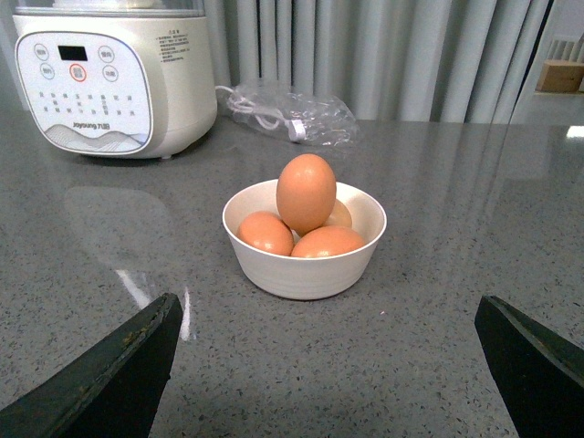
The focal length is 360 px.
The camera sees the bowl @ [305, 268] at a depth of 22.6 cm.
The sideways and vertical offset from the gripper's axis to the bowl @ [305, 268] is 0.1 cm to the left and 6.8 cm down.
